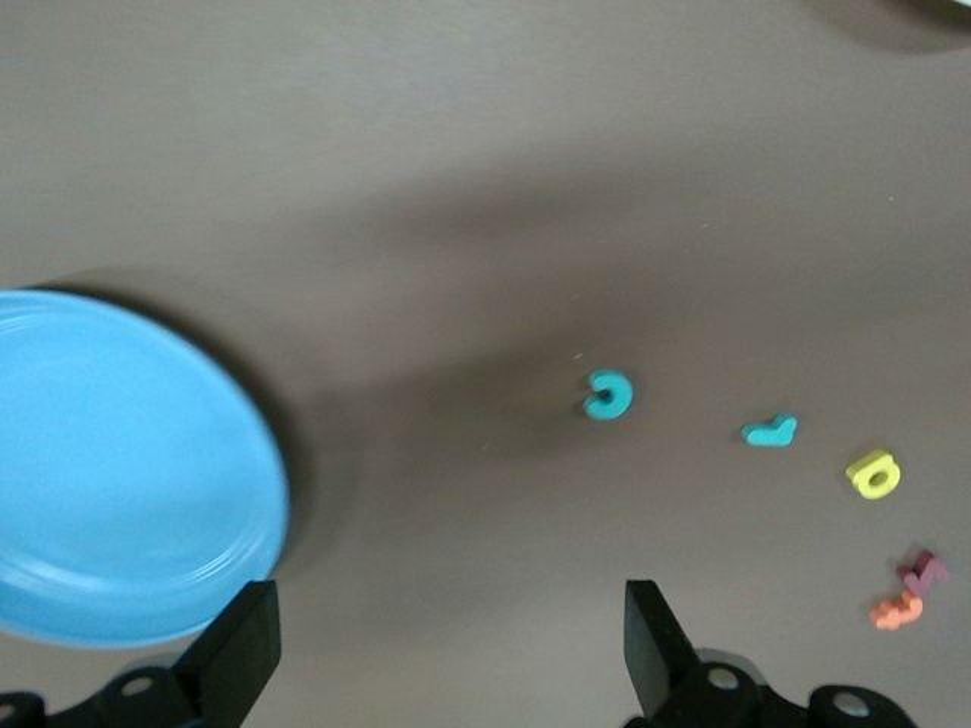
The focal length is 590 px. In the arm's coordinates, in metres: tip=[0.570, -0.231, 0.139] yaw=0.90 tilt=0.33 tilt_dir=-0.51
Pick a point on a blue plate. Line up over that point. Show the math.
Blue plate: pixel (143, 476)
Where the gripper would land: (452, 378)
Offset right in the image ≈ -0.160 m
Offset up in the image ≈ -0.046 m
Image right, in the arm's axes = (cos(yaw), sin(yaw)) = (cos(0.90), sin(0.90)) = (0.622, 0.783)
Image up, in the arm's axes = (-sin(yaw), cos(yaw)) = (-0.783, 0.622)
Move = offset right * image right + offset up * image up = -0.160 * (0.622, 0.783) + (-0.046) * (-0.783, 0.622) = (-0.064, -0.154) m
New position = tip + move = (0.570, -0.231) + (-0.064, -0.154) = (0.506, -0.385) m
Distance to move = sqrt((-0.064)^2 + (-0.154)^2) = 0.167 m
Already lined up (within 0.02 m)? 0.167 >= 0.02, so no
